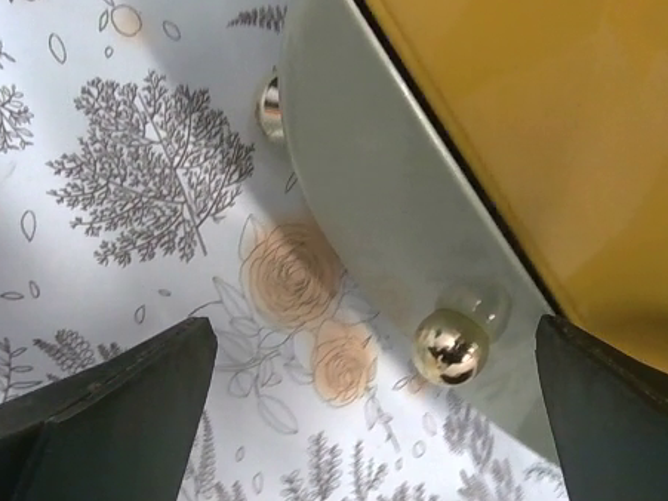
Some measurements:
need width of the gold knob at [452, 346]
Report lengths in mm. Number only. 21
What's the camera's distance to the gold knob at [452, 346], in mm? Number only. 164
